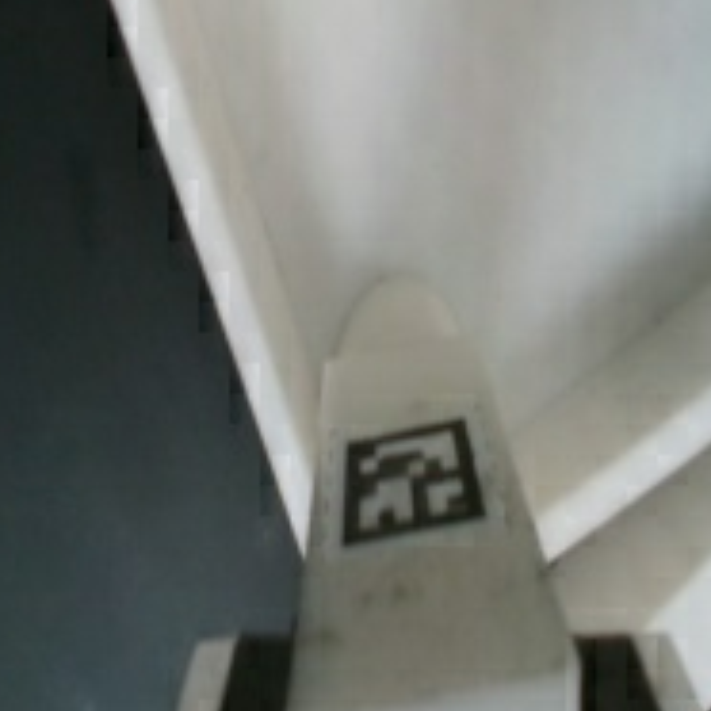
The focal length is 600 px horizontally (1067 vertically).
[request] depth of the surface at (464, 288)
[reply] 5.6 inches.
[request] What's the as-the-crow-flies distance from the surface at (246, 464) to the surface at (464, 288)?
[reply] 2.4 inches.
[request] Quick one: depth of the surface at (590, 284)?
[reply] 5.6 inches.
